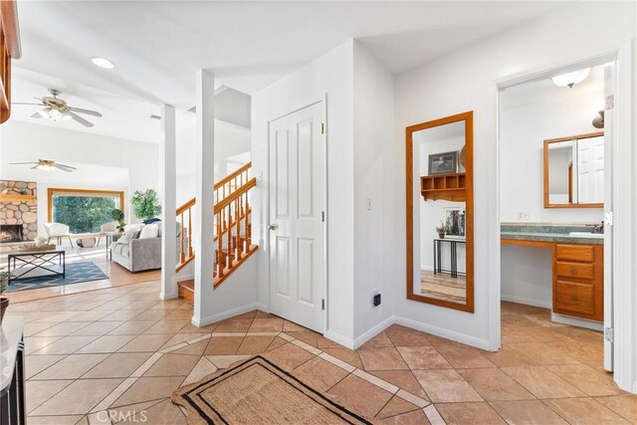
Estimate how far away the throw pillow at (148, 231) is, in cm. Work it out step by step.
Endpoints: (140, 231), (158, 231)
Real span: about 34.2 cm
Apparent span = 158 - 140 = 18 px
Focal length: about 260 px
Depth = focal length * real span / apparent span = 260 * 34.2 / 18 = 494.0 cm
